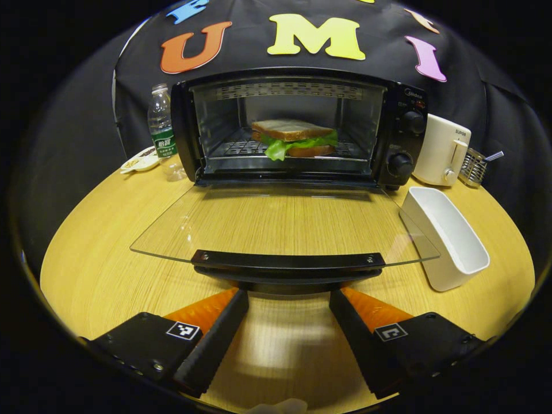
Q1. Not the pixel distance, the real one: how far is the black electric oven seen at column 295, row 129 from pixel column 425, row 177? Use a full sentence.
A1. The direct distance between the black electric oven seen at column 295, row 129 and pixel column 425, row 177 works out to 25.8 cm.

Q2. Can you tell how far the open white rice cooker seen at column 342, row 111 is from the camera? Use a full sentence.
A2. This photo doesn't show any open white rice cooker.

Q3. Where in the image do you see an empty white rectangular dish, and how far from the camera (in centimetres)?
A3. column 448, row 236, 14.6 cm

